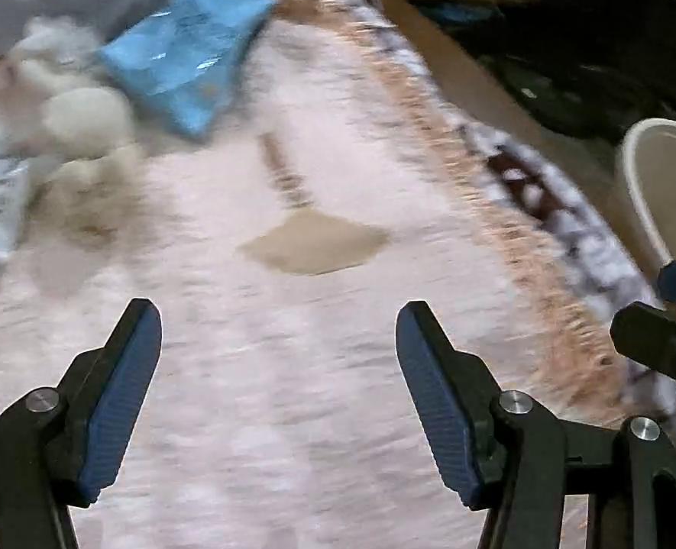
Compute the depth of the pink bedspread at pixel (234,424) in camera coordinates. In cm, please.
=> 18.4 centimetres.
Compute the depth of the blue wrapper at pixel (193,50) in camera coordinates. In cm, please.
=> 24.9 centimetres.
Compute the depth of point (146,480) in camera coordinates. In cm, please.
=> 16.7 centimetres.
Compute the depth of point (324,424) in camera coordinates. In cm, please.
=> 18.5 centimetres.
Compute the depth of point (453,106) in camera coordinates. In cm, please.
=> 31.8 centimetres.
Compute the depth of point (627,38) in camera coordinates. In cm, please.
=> 110.9 centimetres.
